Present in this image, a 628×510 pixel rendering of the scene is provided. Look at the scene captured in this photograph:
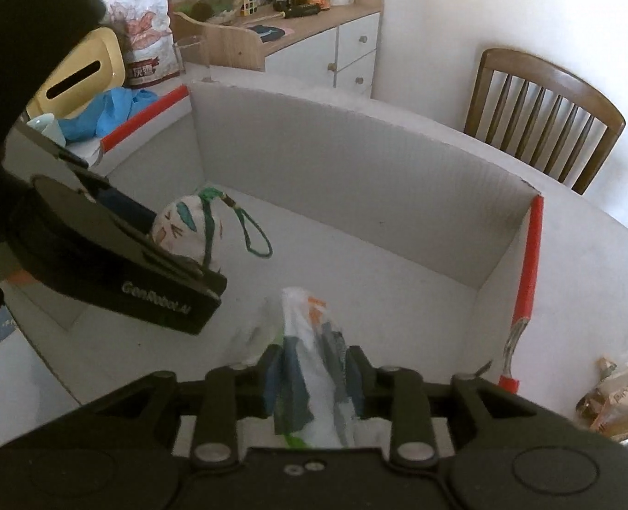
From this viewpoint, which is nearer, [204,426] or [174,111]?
[204,426]

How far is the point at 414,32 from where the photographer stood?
84.8cm

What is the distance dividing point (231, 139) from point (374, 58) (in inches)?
35.28

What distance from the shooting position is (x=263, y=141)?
0.259 meters

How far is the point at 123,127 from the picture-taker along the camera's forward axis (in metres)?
0.209

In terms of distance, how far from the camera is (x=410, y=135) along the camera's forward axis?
19.8 cm

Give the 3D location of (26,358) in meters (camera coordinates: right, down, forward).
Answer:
(-0.243, 0.082, 0.204)

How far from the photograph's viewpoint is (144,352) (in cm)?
21.7

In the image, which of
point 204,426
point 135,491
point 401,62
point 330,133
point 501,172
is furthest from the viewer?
point 401,62

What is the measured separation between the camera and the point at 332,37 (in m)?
0.675

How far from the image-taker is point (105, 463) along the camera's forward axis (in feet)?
0.146

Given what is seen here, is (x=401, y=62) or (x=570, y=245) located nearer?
(x=570, y=245)

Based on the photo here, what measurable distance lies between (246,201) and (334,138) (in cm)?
11.3

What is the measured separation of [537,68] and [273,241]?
0.874 meters

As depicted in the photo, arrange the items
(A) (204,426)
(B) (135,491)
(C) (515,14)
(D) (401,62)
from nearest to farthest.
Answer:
(B) (135,491) < (A) (204,426) < (C) (515,14) < (D) (401,62)

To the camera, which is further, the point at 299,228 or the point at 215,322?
the point at 299,228

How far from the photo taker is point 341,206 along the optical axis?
0.267 metres

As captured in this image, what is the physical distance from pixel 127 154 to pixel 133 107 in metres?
0.213

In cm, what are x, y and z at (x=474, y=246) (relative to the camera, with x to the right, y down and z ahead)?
(11.3, -0.7, 22.5)

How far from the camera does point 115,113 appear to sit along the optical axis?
0.369 meters

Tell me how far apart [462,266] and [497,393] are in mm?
184

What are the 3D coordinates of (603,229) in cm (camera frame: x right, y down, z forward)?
(35.4, -3.7, 30.8)

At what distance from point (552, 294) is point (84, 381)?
39.1cm
